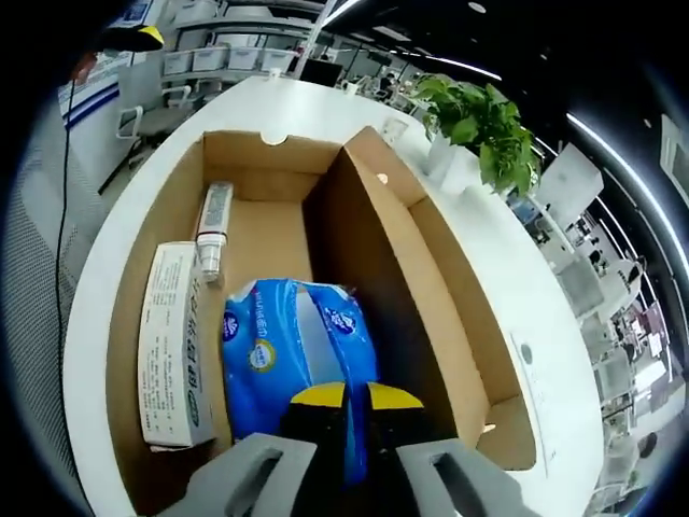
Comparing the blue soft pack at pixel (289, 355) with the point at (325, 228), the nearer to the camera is the blue soft pack at pixel (289, 355).
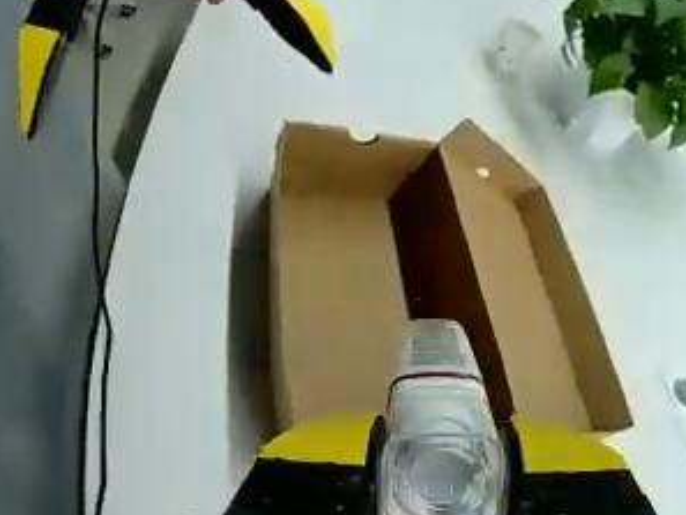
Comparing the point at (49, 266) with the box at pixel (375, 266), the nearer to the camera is the point at (49, 266).
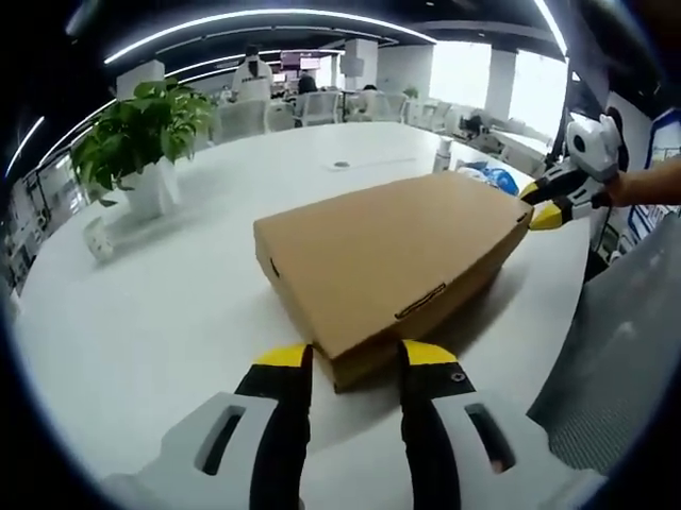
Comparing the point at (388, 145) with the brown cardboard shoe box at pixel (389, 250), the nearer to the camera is the brown cardboard shoe box at pixel (389, 250).
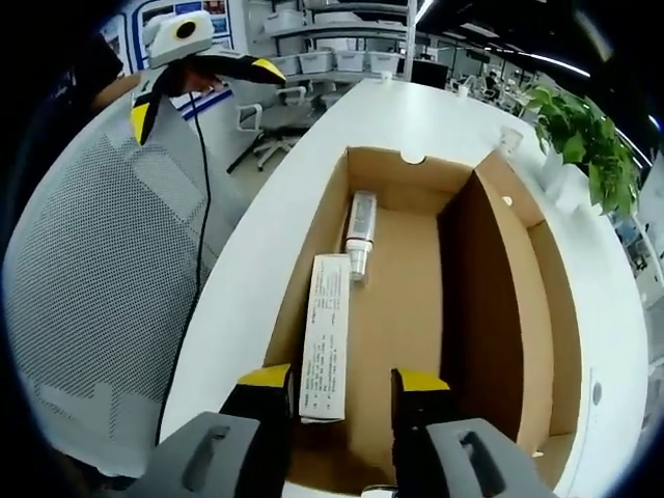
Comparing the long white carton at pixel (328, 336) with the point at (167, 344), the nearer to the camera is the long white carton at pixel (328, 336).
